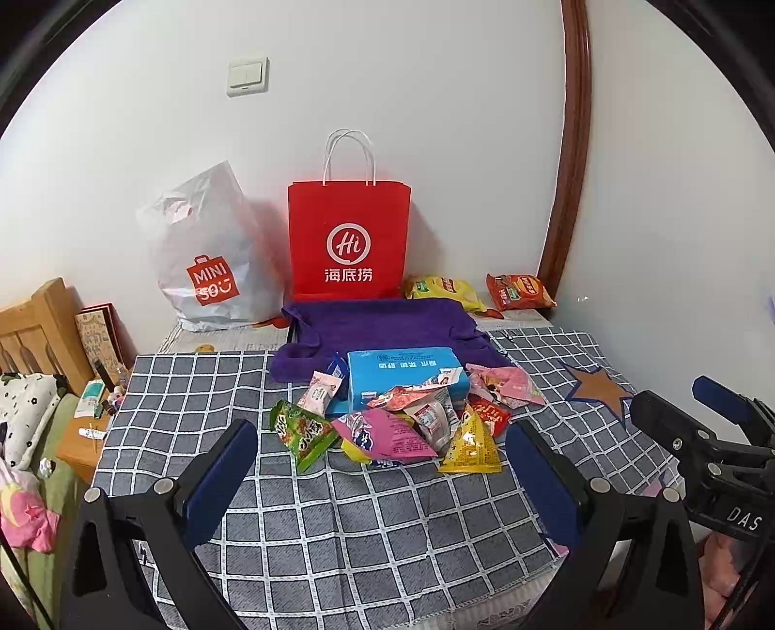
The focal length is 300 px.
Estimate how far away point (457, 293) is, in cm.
68.1
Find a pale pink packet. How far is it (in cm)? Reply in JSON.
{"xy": [503, 385], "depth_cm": 39.3}
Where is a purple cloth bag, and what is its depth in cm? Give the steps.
Position in the image: (382, 324)
Opposite edges: (287, 343), (487, 335)
Apparent span = sqrt((487 - 287)**2 + (343 - 335)**2) = 200 px
Real span ~ 35.7 cm
Depth = focal length * real span / apparent span = 300 * 35.7 / 200 = 53.5 cm
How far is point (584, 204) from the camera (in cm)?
60.4
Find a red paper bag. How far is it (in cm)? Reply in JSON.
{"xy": [348, 242], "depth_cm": 55.3}
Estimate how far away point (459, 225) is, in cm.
68.2
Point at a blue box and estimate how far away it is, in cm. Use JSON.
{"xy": [404, 373], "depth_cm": 38.3}
